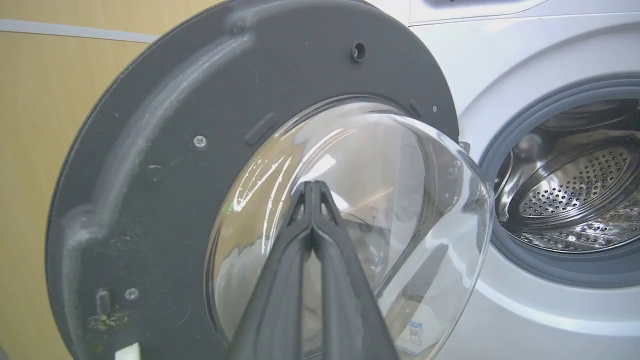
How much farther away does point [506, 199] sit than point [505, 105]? 36.1 centimetres
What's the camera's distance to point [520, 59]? 33.0 centimetres
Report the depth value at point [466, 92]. 37.2 centimetres
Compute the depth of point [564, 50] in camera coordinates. 31.3 centimetres
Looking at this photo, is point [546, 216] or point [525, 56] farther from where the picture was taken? Point [546, 216]
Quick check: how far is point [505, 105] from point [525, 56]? 7.1 centimetres
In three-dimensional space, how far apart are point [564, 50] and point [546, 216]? 55.3 centimetres
